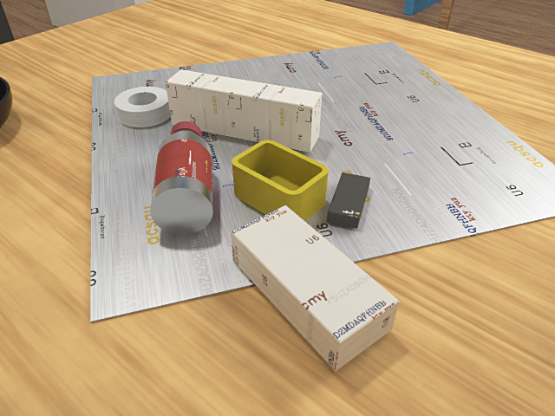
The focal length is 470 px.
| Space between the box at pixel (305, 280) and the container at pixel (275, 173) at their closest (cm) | 0.9 centimetres |
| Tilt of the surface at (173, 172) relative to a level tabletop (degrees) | 11 deg |
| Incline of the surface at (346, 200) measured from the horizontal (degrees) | 0 deg |
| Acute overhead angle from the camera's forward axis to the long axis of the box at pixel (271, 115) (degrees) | 70 deg |
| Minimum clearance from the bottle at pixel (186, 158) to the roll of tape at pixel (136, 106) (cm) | 6.9 centimetres |
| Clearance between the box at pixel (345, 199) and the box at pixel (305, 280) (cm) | 3.6 centimetres |
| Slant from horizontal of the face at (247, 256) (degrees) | 89 deg |
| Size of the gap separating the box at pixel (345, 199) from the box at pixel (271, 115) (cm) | 5.5 centimetres |
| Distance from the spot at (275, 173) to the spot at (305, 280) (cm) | 15.7 centimetres |
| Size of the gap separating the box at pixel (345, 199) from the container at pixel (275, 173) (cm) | 0.7 centimetres |
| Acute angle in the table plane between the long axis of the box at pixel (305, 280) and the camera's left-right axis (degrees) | 53 deg |
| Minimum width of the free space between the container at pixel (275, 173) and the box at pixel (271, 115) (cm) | 4.3 centimetres |
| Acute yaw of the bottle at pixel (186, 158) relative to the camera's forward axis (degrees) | 7 deg |
